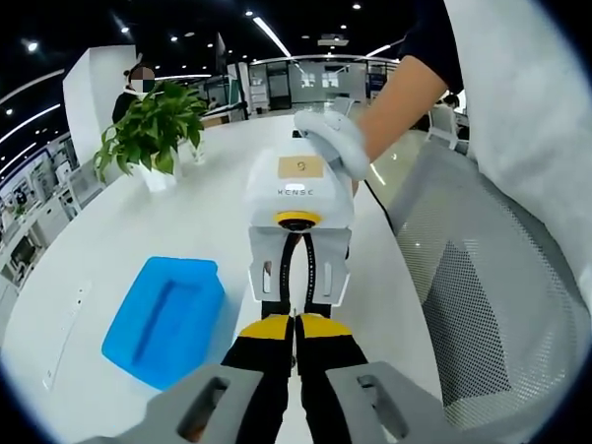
**Could you estimate how far the surface at <259, 192> is from the camera? I need it in centimetres. Digits only.**
11.2

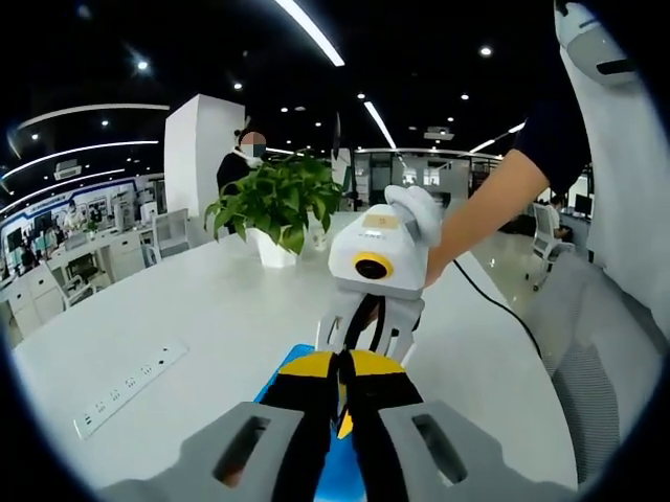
**Could you estimate how far the surface at <360, 270> is from the camera? I need it in centimetres. Digits only.**
15.3

